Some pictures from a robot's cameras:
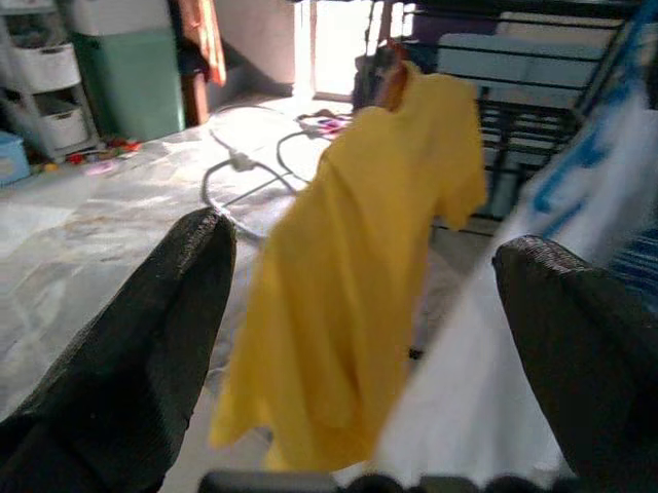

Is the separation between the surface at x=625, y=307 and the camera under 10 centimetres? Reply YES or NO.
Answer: YES
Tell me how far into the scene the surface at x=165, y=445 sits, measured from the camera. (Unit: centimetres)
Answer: 6.7 centimetres
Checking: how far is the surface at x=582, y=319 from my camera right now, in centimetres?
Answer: 7.1 centimetres
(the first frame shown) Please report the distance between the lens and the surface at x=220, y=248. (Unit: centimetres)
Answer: 8.7 centimetres
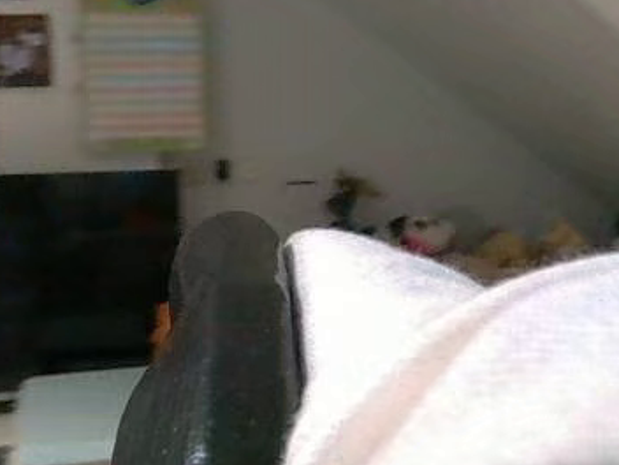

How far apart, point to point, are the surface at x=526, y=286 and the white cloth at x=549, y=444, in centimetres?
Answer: 2.0 centimetres
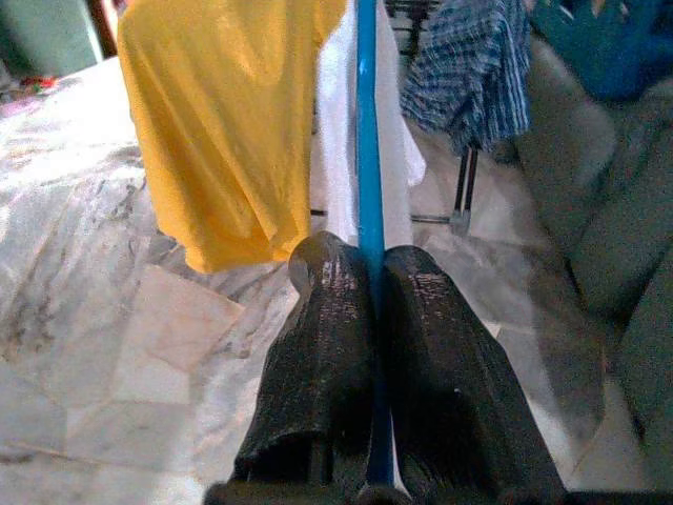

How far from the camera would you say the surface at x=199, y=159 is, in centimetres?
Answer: 61.4 centimetres
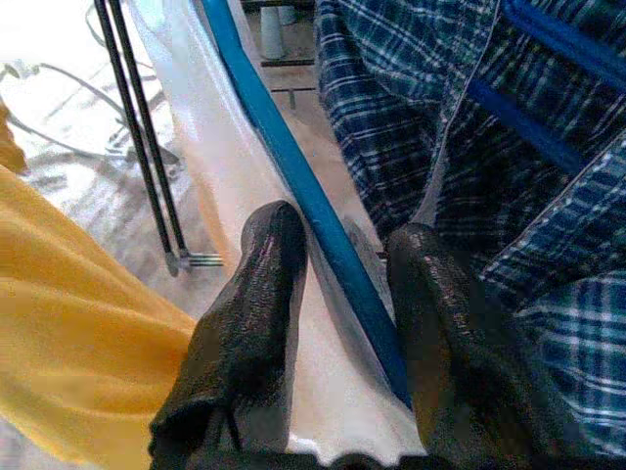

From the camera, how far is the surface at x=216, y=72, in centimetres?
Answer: 12.2 centimetres
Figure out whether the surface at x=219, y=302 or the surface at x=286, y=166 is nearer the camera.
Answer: the surface at x=219, y=302
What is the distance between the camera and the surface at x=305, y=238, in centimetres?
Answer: 9.0 centimetres
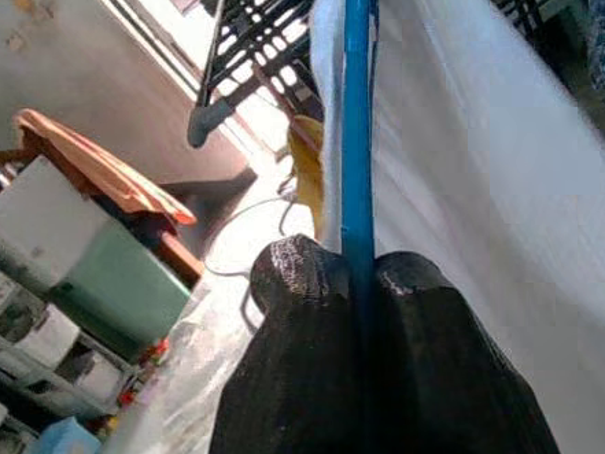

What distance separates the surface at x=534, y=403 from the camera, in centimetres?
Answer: 6.5 centimetres
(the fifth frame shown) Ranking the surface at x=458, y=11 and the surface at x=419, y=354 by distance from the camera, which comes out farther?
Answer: the surface at x=458, y=11
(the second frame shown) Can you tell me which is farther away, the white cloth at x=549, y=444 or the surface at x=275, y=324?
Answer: the surface at x=275, y=324
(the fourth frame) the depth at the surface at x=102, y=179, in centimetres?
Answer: 102.8 centimetres
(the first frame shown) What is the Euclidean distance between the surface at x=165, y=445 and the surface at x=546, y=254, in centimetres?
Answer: 7.9 centimetres
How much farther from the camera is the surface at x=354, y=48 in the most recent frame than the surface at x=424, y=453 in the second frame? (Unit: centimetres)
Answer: 5.4 centimetres
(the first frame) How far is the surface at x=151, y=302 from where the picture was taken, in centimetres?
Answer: 6.2 centimetres
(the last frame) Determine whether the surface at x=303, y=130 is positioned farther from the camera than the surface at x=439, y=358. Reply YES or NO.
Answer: YES
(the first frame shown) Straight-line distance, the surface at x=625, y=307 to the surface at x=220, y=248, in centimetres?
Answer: 7.3 centimetres
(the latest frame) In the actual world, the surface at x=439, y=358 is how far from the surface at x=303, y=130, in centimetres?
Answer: 56.8 centimetres
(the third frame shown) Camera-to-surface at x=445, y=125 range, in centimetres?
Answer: 62.3 centimetres
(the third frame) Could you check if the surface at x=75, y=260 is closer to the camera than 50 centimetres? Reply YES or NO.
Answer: NO
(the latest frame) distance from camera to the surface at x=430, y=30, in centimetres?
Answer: 16.5 centimetres
